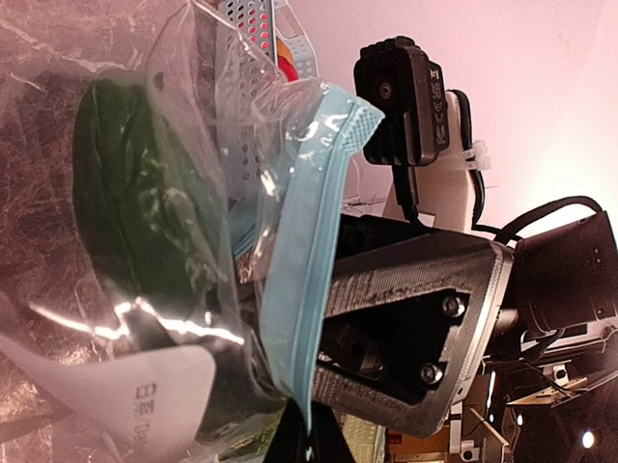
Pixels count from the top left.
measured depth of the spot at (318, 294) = 7.9 centimeters
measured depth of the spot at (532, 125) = 53.3 centimeters
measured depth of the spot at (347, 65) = 61.2 centimeters
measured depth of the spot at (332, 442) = 6.5 centimeters
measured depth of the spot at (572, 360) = 59.0 centimeters
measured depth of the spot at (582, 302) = 11.9 centimeters
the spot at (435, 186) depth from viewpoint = 13.6 centimeters
